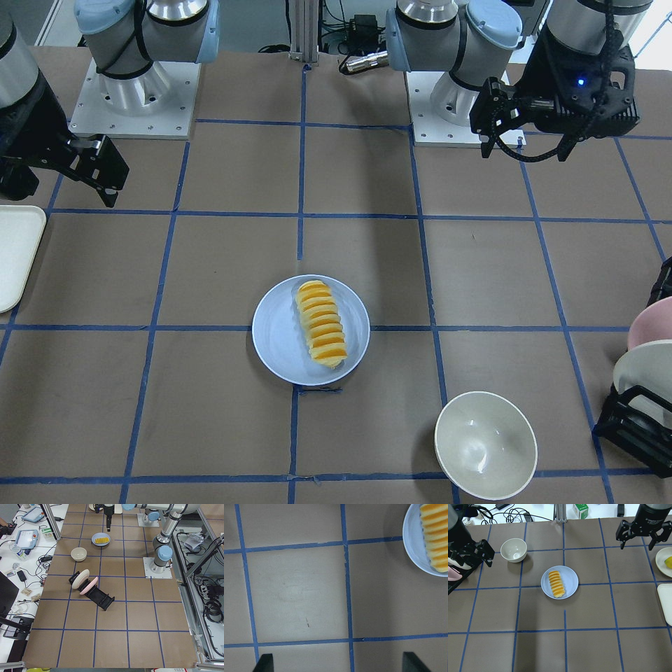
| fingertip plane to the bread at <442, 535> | 28.6cm |
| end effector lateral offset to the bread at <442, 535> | 23.4cm right |
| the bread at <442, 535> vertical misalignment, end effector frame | 12.1cm up |
